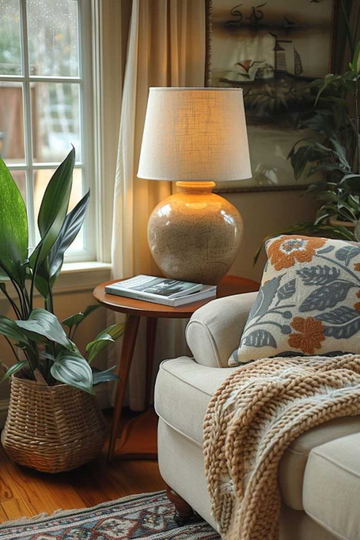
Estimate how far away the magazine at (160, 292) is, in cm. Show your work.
Opposite edges: (111, 283), (210, 298)
Real size ≈ 35.2 cm
Apparent size = √((210 − 111)² + (298 − 283)²) = 100 px
Focal length ≈ 690 px
Distance = focal length × real size ÷ apparent size = 690 × 35.2 ÷ 100 = 242.9 cm
